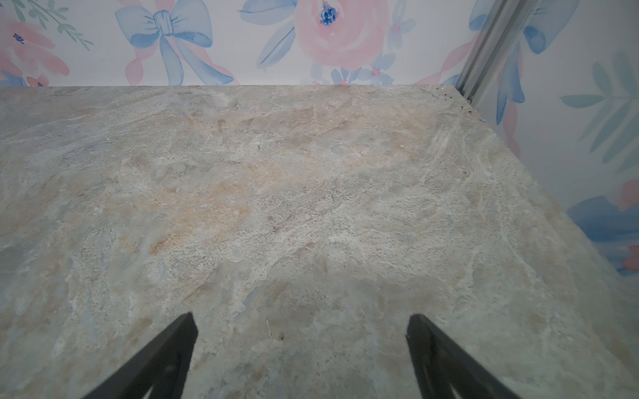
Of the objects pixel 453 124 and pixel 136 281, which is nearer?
pixel 136 281

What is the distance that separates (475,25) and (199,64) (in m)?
0.458

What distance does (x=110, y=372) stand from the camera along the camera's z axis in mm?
142

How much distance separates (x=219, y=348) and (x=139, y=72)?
0.456 metres

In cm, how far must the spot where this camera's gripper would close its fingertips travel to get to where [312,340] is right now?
7.1

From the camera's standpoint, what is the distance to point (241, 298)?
0.171 m

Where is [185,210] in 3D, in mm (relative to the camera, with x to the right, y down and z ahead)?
(-118, 10, 222)

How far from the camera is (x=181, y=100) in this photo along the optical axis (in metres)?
0.360

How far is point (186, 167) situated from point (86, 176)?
109 mm

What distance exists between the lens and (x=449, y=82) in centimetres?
40.9

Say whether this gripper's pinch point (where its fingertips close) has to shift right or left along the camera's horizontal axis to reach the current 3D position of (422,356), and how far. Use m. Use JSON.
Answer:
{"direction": "right", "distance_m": 0.043}

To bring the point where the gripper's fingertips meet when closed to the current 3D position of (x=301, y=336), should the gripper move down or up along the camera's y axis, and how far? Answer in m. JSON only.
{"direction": "down", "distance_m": 0.038}

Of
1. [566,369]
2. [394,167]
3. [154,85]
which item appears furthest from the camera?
[154,85]

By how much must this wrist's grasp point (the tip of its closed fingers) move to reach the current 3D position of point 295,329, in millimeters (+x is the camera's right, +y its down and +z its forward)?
(-8, 35, 63)

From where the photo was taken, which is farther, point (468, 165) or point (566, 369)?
point (468, 165)

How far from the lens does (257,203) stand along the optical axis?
227 mm

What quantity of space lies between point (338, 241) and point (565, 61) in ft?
1.126

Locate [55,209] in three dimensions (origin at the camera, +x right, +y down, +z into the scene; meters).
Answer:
(-0.249, 0.009, 0.222)

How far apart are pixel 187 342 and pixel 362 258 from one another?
0.461ft

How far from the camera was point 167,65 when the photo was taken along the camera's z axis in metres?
0.391

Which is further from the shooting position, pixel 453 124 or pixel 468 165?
pixel 453 124

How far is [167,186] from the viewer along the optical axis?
0.795 feet

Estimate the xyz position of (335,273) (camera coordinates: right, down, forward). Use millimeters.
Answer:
(24, 57, 183)

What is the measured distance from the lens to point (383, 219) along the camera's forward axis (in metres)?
0.216

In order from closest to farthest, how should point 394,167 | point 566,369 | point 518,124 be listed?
point 566,369 → point 394,167 → point 518,124

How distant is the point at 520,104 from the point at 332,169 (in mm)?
294

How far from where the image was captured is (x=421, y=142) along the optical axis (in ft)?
0.961
